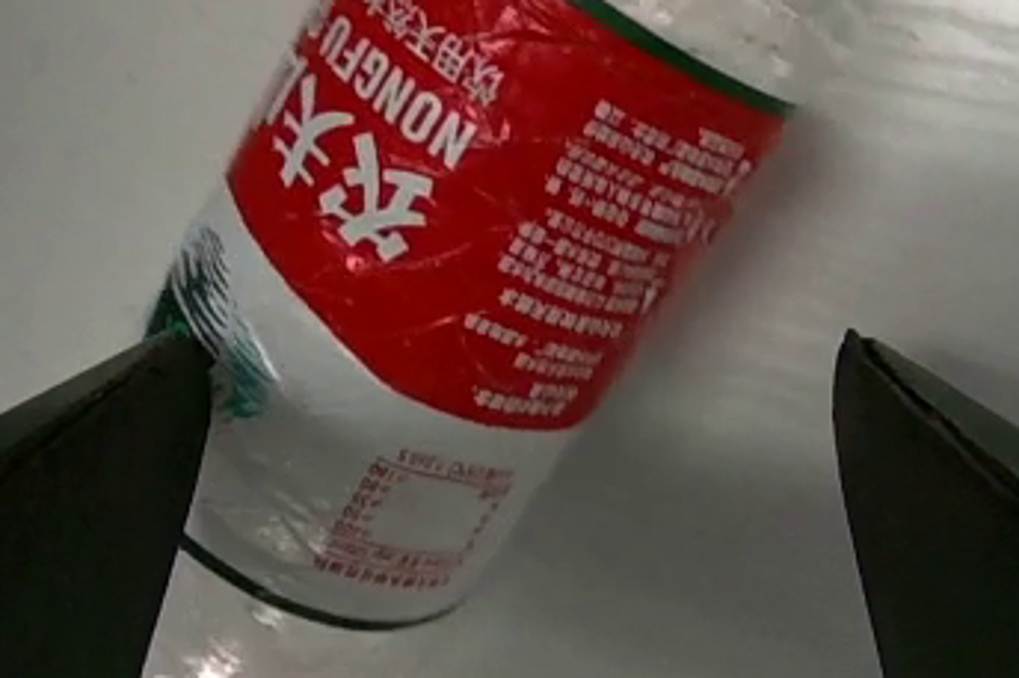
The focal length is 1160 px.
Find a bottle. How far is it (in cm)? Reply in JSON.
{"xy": [558, 42], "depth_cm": 12.6}
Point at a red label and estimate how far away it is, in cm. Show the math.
Position in the image: (481, 173)
Edges: (291, 57), (663, 294)
Size in pixels = sqrt((663 - 291)**2 + (294 - 57)**2) = 441 px
True size ~ 5.4 cm
Depth = focal length * true size / size in pixels = 1160 * 5.4 / 441 = 14.2 cm
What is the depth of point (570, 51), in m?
0.126
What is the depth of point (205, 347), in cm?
14.8
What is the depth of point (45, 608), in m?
0.104
